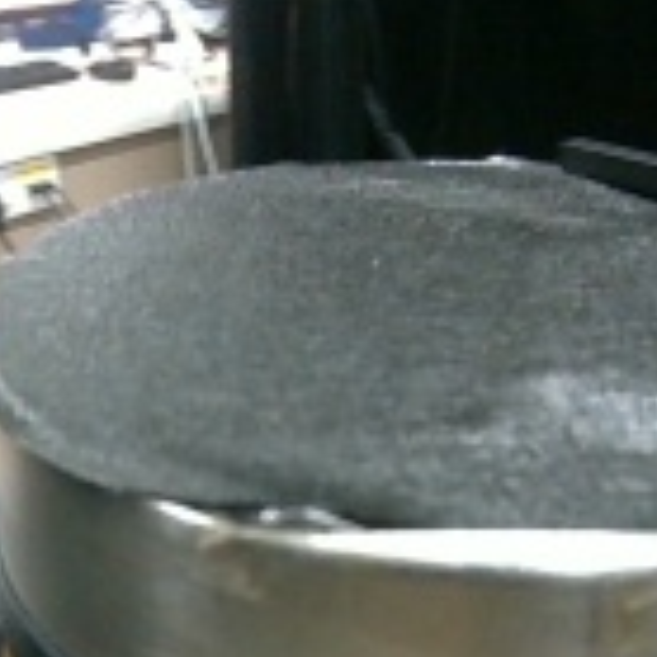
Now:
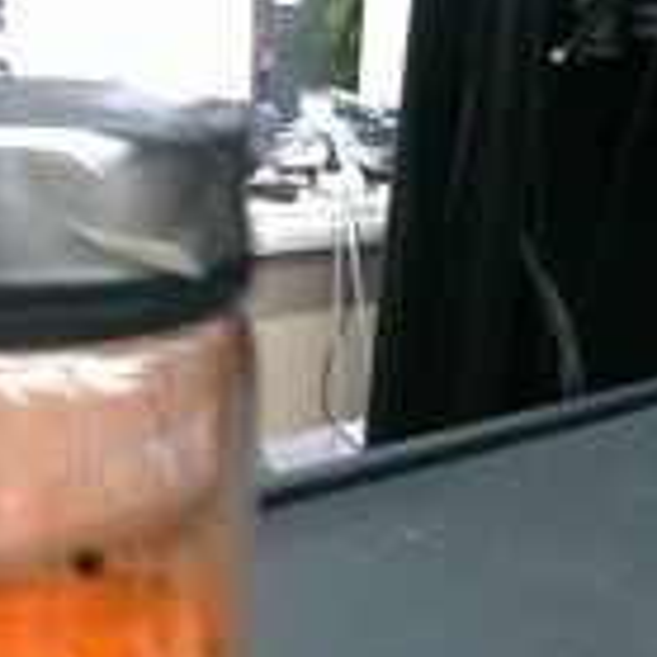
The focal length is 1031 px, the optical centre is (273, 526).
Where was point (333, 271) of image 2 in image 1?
[182, 148]
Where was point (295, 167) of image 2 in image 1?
[130, 40]
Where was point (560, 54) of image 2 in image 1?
out of view
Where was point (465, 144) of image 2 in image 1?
[298, 5]
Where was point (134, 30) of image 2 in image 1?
out of view
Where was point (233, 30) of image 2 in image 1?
out of view
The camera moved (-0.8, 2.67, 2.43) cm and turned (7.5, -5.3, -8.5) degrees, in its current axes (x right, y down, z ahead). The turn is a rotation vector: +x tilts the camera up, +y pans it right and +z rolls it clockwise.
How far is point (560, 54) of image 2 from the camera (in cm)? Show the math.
In image 1: out of view, so can't triangulate
Depth by eye ≈ 114.5 cm
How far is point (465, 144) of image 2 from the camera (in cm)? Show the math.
In image 1: (298, 5)
Lens distortion: small
With the camera's turn undone = (298, 5) rotated by (-7.5, 5.3, 8.5) degrees = (454, 176)
Disparity in y = 176 - 144 = 32 px
Pixels from centre = 176 - 526 = -350 px
Depth = (focal length · move down - pixels from centre · move ahead) / disparity = (1031 · 2.67 - (-350) · 2.43) / 32 = (2752.77 - (-850.5)) / 32 = 3603.27 / 32 = 112.6 cm
